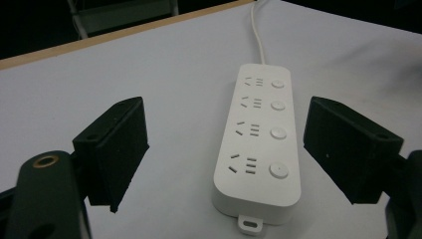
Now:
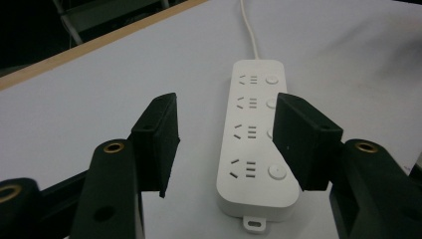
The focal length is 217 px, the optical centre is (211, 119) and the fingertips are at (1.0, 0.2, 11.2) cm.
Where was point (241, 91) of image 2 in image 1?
[246, 91]
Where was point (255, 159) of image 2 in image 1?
[256, 156]
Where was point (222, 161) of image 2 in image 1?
[221, 155]
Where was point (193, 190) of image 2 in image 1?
[187, 184]
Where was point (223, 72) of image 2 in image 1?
[228, 75]
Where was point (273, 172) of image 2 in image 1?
[274, 170]
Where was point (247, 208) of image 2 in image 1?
[244, 205]
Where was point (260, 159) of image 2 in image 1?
[261, 157]
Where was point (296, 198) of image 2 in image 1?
[297, 198]
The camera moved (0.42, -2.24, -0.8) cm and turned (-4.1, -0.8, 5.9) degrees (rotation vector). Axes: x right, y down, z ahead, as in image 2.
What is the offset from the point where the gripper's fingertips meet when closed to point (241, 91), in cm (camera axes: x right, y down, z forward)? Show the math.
Match in image 1: (246, 91)
Lens distortion: small
Without the rotation = (246, 91) rotated by (4.1, 0.8, -5.9) degrees = (246, 71)
Disparity in y = 71 - 91 = -20 px
Pixels from centre = 71 - 119 = -48 px
Depth = (focal length × move down - pixels from centre × move ahead) / disparity = (217 × (-2.24) - (-48) × (-0.8)) / (-20) = (-486.08 - 38.4) / (-20) = -524.48 / (-20) = 26.2 cm
Right of the camera = (x - centre x) × depth / focal length = (241 - 211) × 26.2 / 217 = 3.6 cm
Down from the camera = (y - centre y) × depth / focal length = (91 - 119) × 26.2 / 217 = -3.4 cm
Offset = (right, down, depth) - fingertips = (3.6, -3.4, 26.2) - (1.0, 0.2, 11.2) = (2.6, -3.6, 15.0) cm
Is that point where the fingertips would close? no
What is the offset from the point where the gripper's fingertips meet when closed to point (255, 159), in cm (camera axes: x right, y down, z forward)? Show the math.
Match in image 1: (256, 156)
Lens distortion: small
Without the rotation = (256, 156) rotated by (4.1, 0.8, -5.9) degrees = (262, 135)
Disparity in y = 135 - 159 = -24 px
Pixels from centre = 135 - 119 = 16 px
Depth = (focal length × move down - pixels from centre × move ahead) / disparity = (217 × (-2.24) - 16 × (-0.8)) / (-24) = (-486.08 - (-12.8)) / (-24) = -473.28 / (-24) = 19.7 cm
Right of the camera = (x - centre x) × depth / focal length = (255 - 211) × 19.7 / 217 = 4.0 cm
Down from the camera = (y - centre y) × depth / focal length = (159 - 119) × 19.7 / 217 = 3.6 cm
Offset = (right, down, depth) - fingertips = (4.0, 3.6, 19.7) - (1.0, 0.2, 11.2) = (3.0, 3.4, 8.5) cm
Is that point where the fingertips would close? no
